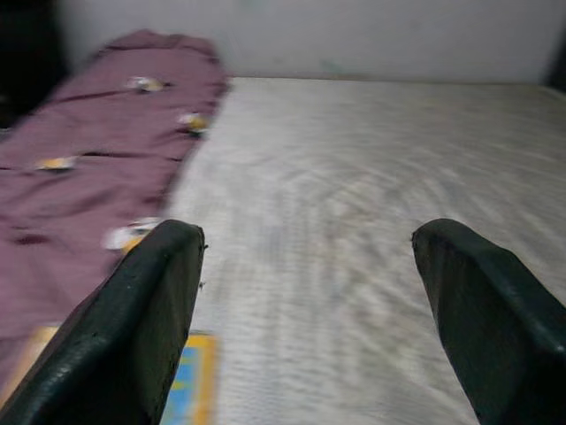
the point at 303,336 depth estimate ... 44.4 cm.
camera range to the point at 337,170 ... 78.3 cm.
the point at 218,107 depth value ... 107.4 cm.
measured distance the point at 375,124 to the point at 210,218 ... 58.5 cm.
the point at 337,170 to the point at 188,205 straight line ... 32.4 cm.
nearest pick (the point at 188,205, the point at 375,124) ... The point at 188,205.
